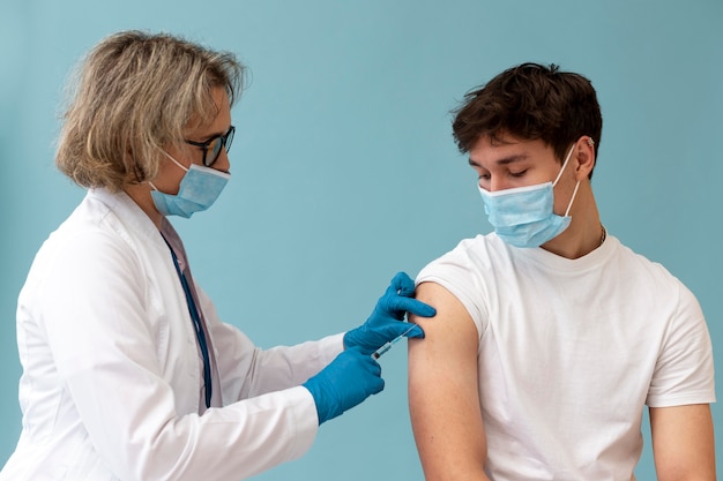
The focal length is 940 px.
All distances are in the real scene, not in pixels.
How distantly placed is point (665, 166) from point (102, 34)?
5.76ft

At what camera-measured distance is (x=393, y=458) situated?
108 inches

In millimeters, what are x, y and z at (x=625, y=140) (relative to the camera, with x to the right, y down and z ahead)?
(818, -311, 2908)

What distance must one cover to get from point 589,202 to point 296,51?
1.28 metres

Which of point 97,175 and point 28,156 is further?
point 28,156

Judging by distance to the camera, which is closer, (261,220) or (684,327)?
(684,327)

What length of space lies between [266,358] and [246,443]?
20.8 inches

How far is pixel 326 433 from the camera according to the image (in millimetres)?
2760

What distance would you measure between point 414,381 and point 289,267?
3.80 ft

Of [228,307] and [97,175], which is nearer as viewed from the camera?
[97,175]

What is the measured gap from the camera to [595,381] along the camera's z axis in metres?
1.70

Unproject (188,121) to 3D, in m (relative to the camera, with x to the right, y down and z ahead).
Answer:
(-0.30, -0.21, 1.62)

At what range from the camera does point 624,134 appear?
2.91 metres

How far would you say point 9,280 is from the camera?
2.77 m

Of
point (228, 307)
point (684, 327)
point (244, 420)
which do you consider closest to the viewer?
point (244, 420)

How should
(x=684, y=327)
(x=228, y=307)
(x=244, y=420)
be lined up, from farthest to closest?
(x=228, y=307) > (x=684, y=327) > (x=244, y=420)

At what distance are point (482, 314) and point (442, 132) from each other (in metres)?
1.22

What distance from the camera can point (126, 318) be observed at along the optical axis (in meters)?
1.44

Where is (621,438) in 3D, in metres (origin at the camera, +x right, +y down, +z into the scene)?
(0.47, 0.36, 1.70)

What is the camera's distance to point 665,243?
9.43 ft

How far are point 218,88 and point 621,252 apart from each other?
85 centimetres

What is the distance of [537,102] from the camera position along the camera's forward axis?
170 centimetres

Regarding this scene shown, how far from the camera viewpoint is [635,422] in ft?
5.64
